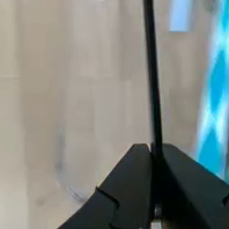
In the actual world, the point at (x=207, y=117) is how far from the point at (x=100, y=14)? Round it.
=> About 7 cm.
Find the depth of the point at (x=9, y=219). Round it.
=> About 22 cm.
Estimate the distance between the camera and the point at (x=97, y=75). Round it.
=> About 19 cm.
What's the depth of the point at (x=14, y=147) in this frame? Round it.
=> About 21 cm.
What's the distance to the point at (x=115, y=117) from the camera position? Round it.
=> About 19 cm.
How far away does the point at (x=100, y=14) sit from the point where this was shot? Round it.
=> About 19 cm.
